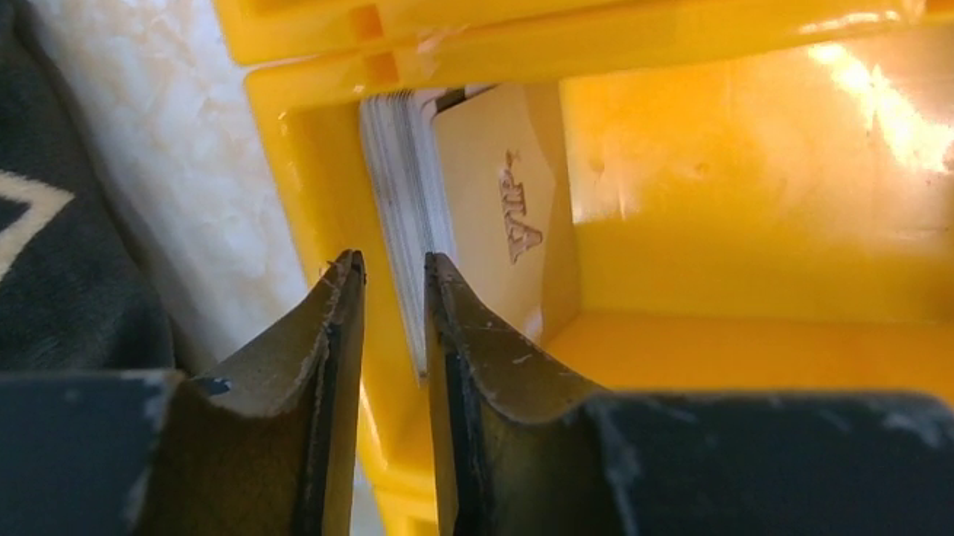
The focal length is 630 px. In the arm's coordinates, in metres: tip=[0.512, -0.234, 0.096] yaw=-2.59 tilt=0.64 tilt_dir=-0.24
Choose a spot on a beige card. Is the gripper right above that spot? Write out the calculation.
Beige card: pixel (501, 201)
Spot straight below the gripper: (416, 244)
Gap right in the picture ≈ 0.014 m
Gap up in the picture ≈ 0.006 m
Picture right, in the arm's axes = (cos(yaw), sin(yaw)) = (cos(-2.59), sin(-2.59)) = (-0.852, -0.524)
Picture up, in the arm's axes = (-sin(yaw), cos(yaw)) = (0.524, -0.852)
Move = gap right × picture right + gap up × picture up = 0.014 × (-0.852, -0.524) + 0.006 × (0.524, -0.852) = (-0.009, -0.012) m
Target = tip + move = (0.512, -0.234) + (-0.009, -0.012) = (0.503, -0.246) m
Distance to move = √((-0.009)² + (-0.012)²) = 0.015 m
Lined up (within 0.02 m)? 0.015 < 0.02, so yes
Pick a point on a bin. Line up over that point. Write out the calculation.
Bin: pixel (756, 187)
Spot straight below the gripper: (416, 244)
Gap right in the picture ≈ 0.075 m
Gap up in the picture ≈ 0.008 m
Picture right, in the arm's axes = (cos(yaw), sin(yaw)) = (cos(-2.59), sin(-2.59)) = (-0.852, -0.524)
Picture up, in the arm's axes = (-sin(yaw), cos(yaw)) = (0.524, -0.852)
Move = gap right × picture right + gap up × picture up = 0.075 × (-0.852, -0.524) + 0.008 × (0.524, -0.852) = (-0.060, -0.046) m
Target = tip + move = (0.512, -0.234) + (-0.060, -0.046) = (0.452, -0.280) m
Distance to move = √((-0.060)² + (-0.046)²) = 0.076 m
Lined up already (within 0.02 m)? 0.076 ≥ 0.02, so no
